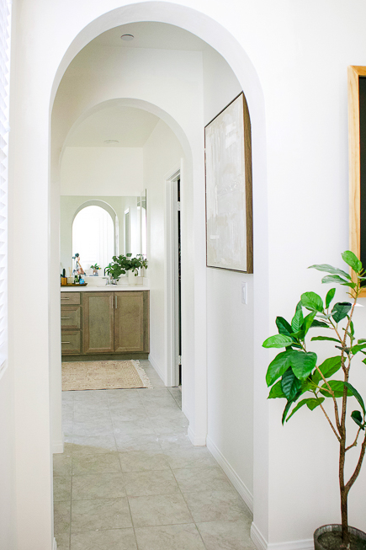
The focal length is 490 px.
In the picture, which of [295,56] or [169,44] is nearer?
[295,56]

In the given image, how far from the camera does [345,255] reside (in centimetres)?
167

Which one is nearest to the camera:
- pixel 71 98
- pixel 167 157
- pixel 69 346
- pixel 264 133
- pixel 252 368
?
pixel 264 133

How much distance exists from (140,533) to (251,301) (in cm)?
119

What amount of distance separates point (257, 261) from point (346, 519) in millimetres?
1017

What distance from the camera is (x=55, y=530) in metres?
2.25

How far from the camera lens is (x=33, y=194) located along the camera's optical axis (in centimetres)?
183

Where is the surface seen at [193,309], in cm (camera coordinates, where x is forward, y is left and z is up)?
(331, -7, -23)

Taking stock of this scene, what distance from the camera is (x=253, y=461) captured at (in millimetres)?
2216

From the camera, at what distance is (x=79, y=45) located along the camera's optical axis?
78.6 inches

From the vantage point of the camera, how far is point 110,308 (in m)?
5.91

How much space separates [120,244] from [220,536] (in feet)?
15.7

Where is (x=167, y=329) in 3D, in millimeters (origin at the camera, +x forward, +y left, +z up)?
(4759, 148, -534)

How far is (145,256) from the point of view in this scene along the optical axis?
614 cm

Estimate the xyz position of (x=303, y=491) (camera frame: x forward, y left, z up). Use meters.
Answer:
(2.01, -0.50, -0.89)

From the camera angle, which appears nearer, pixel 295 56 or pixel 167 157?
pixel 295 56

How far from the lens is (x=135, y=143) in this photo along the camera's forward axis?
615 centimetres

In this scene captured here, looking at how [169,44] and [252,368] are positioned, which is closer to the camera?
[252,368]

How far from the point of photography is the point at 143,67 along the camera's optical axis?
323cm

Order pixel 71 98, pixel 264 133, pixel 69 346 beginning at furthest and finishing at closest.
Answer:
pixel 69 346
pixel 71 98
pixel 264 133

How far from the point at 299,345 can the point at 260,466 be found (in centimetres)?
74

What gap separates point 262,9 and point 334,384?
1481 millimetres

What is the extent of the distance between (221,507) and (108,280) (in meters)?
4.42
